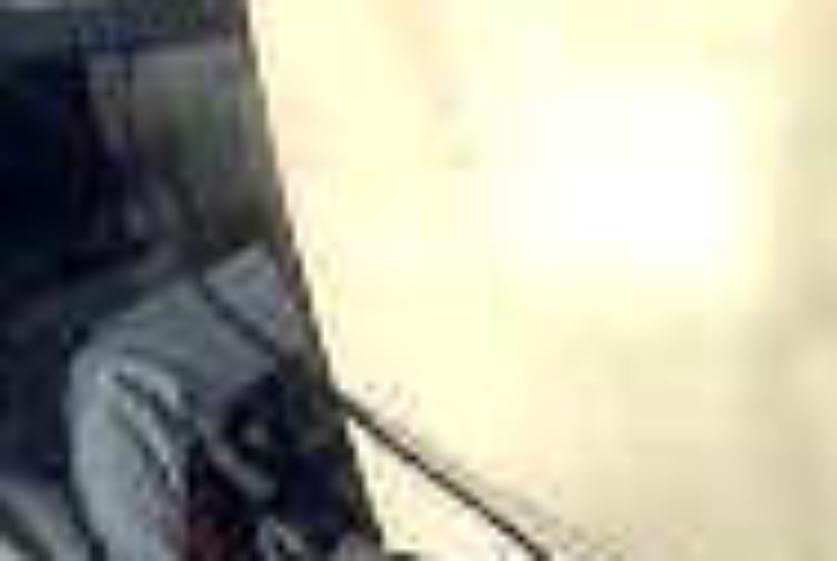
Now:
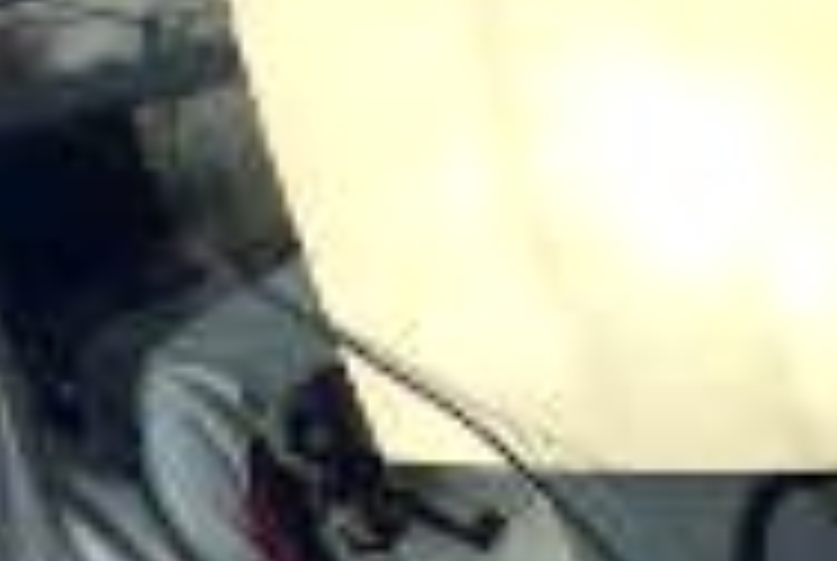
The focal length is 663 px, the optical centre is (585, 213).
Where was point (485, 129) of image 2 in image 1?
[604, 159]
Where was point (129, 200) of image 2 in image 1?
[69, 160]
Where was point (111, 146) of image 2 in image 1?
[52, 96]
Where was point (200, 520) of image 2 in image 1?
[127, 532]
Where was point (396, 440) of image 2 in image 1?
[406, 529]
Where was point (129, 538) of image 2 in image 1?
[46, 547]
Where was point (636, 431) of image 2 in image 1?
out of view
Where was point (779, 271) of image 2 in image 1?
out of view
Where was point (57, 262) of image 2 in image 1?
out of view
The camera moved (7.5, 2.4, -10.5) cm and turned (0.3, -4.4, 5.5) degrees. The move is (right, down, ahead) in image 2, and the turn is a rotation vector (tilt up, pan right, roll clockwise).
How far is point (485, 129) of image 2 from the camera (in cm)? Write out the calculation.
In image 1: (604, 159)
Lens distortion: small
Corrected for the turn = (604, 159) rotated by (-0.3, 4.4, -5.5) degrees = (650, 158)
Disparity in x = 650 - 485 = 165 px
Pixels from centre = 650 - 585 = 65 px
Depth = (focal length · move right - pixels from centre · move ahead) / disparity = (663 · 7.5 - 65 · (-10.5)) / 165 = (4972.5 - (-682.5)) / 165 = 5655 / 165 = 34.3 cm
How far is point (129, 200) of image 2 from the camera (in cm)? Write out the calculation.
In image 1: (69, 160)
Lens distortion: too large to triangulate
Estimated depth ≈ 182.1 cm
